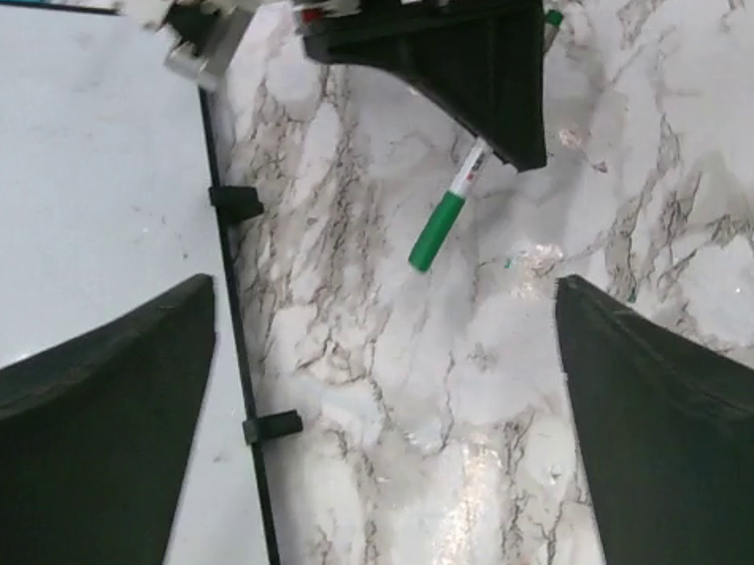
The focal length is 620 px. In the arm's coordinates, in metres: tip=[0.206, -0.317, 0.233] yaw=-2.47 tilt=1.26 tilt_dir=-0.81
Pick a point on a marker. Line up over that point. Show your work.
Marker: at (432, 237)
Spot straight below the gripper: (507, 383)
Gap right in the picture ~ -0.023 m
Gap up in the picture ~ 0.062 m
Picture right, in the arm's axes = (cos(yaw), sin(yaw)) = (cos(-2.47), sin(-2.47)) = (-0.783, -0.622)
Picture up, in the arm's axes = (-sin(yaw), cos(yaw)) = (0.622, -0.783)
Move = gap right * picture right + gap up * picture up = -0.023 * (-0.783, -0.622) + 0.062 * (0.622, -0.783) = (0.057, -0.034) m
Target = tip + move = (0.206, -0.317) + (0.057, -0.034) = (0.263, -0.351) m
Length of the move = sqrt(0.057**2 + (-0.034)**2) = 0.066 m
Lined up before the move (within 0.02 m)? 0.066 >= 0.02, so no
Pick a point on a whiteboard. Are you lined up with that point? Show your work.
Whiteboard: at (57, 211)
Spot straight below the gripper: (507, 383)
Gap right in the picture ~ -0.238 m
Gap up in the picture ~ 0.092 m
Picture right, in the arm's axes = (cos(yaw), sin(yaw)) = (cos(-2.47), sin(-2.47)) = (-0.783, -0.622)
Picture up, in the arm's axes = (-sin(yaw), cos(yaw)) = (0.622, -0.783)
Move = gap right * picture right + gap up * picture up = -0.238 * (-0.783, -0.622) + 0.092 * (0.622, -0.783) = (0.244, 0.076) m
Target = tip + move = (0.206, -0.317) + (0.244, 0.076) = (0.450, -0.241) m
Length of the move = sqrt(0.244**2 + 0.076**2) = 0.256 m
Lined up (within 0.02 m)? 0.256 >= 0.02, so no
